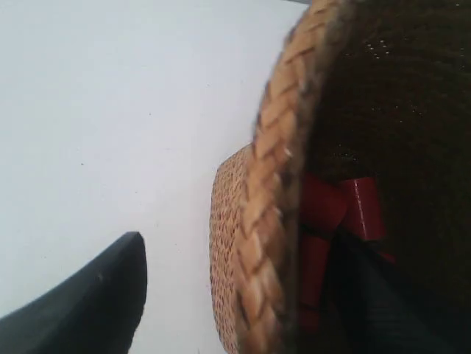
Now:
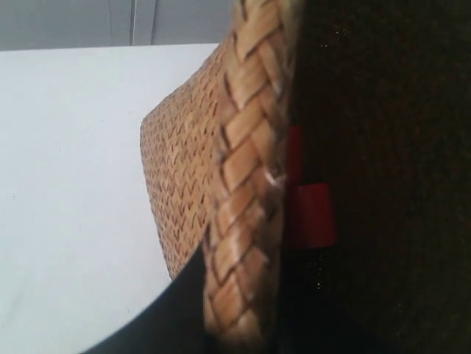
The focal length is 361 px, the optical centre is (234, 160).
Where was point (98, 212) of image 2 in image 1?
[178, 204]
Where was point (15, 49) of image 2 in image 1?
out of view
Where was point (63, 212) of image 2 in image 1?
[135, 194]
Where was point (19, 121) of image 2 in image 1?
[99, 56]
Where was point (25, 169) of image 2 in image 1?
[97, 124]
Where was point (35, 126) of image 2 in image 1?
[118, 68]
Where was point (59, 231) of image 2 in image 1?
[126, 220]
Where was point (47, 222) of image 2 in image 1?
[113, 204]
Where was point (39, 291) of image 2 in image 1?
hidden
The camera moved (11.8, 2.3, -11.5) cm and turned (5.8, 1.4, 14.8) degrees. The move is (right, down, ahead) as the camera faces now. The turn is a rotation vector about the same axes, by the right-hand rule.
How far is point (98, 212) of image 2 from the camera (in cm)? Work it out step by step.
In image 1: (178, 204)
Lens distortion: small
With the camera's turn undone = (178, 204) rotated by (-5.8, -1.4, -14.8) degrees = (186, 256)
Shift in x = 186 - 98 = 88 px
Pixels from centre = 186 - 234 = -48 px
Depth = (focal length · move right - pixels from centre · move ahead) / shift = (361 · 11.8 - (-48) · (-11.5)) / 88 = (4259.8 - 552) / 88 = 3707.8 / 88 = 42.1 cm
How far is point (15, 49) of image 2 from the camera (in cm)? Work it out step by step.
In image 1: out of view, so can't triangulate
Depth by eye ≈ 48.6 cm
